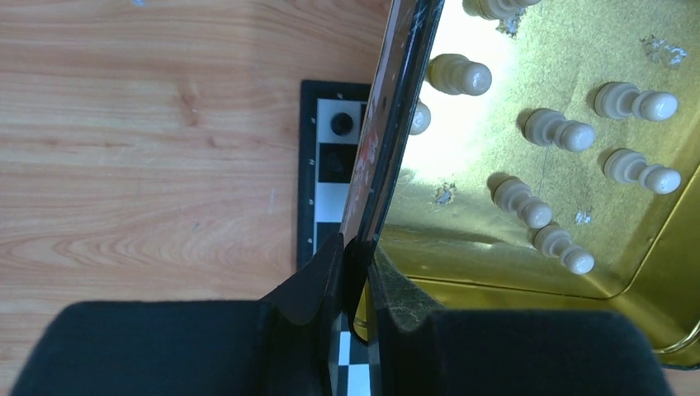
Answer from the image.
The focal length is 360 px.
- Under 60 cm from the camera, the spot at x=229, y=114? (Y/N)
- Y
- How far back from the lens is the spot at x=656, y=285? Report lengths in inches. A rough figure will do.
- 7 in
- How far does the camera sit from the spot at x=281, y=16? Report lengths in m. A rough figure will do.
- 0.27 m
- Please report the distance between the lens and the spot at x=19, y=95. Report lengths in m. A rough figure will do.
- 0.26 m
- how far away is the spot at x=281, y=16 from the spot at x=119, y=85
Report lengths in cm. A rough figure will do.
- 13 cm
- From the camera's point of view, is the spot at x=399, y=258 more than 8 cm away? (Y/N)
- Y
